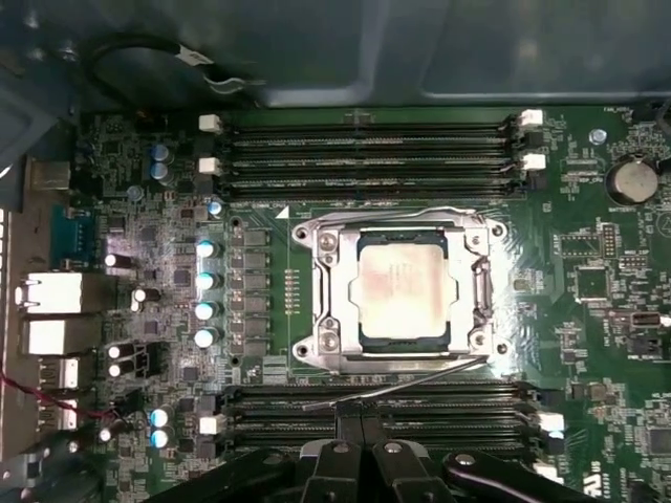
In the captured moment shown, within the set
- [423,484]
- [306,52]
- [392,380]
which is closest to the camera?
[423,484]

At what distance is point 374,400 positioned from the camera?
0.19 meters

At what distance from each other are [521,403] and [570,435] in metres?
0.03

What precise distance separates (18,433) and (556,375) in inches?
9.29

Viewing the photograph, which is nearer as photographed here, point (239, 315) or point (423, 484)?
point (423, 484)

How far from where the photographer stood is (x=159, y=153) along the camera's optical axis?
196mm

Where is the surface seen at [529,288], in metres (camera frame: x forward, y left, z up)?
(0.198, -0.094, -0.016)

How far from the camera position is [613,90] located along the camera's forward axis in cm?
19.5

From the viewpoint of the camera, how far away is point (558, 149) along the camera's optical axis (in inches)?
8.00

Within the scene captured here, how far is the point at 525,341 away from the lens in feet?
0.64

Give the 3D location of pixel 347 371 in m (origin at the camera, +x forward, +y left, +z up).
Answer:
(0.194, -0.007, -0.054)

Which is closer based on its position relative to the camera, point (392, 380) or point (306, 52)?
point (306, 52)

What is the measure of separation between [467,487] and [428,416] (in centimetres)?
9.1

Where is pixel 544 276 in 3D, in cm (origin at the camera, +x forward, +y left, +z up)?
(19.9, -10.1, -1.0)

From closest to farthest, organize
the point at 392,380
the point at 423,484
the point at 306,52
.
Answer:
the point at 423,484
the point at 306,52
the point at 392,380

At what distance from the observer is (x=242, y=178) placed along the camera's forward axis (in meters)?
0.20

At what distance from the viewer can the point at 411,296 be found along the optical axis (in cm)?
19.0

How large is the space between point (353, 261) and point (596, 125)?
0.14 metres

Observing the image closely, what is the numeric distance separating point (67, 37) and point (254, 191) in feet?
0.30

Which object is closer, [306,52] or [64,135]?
[306,52]

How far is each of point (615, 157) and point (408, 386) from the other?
0.496 ft

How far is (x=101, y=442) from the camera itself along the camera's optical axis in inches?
7.61

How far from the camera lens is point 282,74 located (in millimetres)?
183
